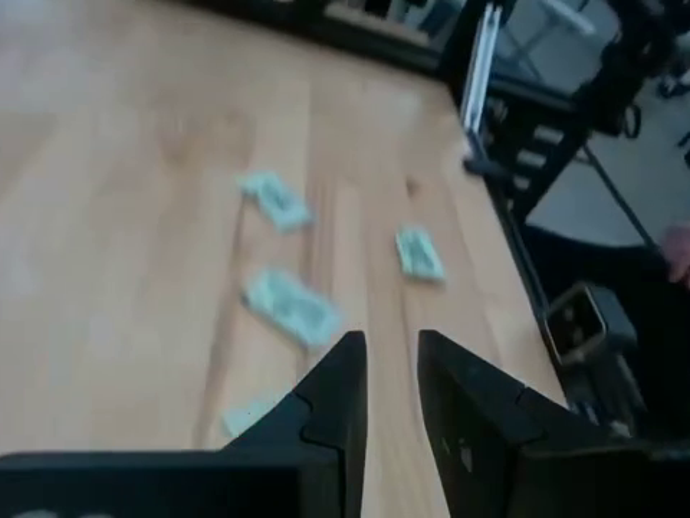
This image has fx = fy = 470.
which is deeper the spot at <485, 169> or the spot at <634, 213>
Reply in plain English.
Checking the spot at <485, 169> against the spot at <634, 213>, the farther from the camera turns out to be the spot at <634, 213>.
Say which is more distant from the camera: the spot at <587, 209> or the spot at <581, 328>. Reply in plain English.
Depth comparison of the spot at <587, 209> and the spot at <581, 328>: the farther is the spot at <587, 209>.
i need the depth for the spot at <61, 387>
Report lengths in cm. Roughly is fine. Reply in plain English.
By my estimate, the spot at <61, 387> is 22 cm from the camera.
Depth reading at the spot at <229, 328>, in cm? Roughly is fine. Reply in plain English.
Along the camera's viewing axis, the spot at <229, 328> is 27 cm out.
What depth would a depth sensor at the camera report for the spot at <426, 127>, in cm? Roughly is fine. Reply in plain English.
The distance from the camera to the spot at <426, 127> comes out to 52 cm.
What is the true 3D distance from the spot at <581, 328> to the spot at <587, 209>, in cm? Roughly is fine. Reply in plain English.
A string stretched from the spot at <581, 328> to the spot at <587, 209> would measure 219 cm.
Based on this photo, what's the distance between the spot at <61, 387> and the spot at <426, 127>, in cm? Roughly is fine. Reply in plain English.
The spot at <426, 127> lies at a distance from the spot at <61, 387> of about 43 cm.
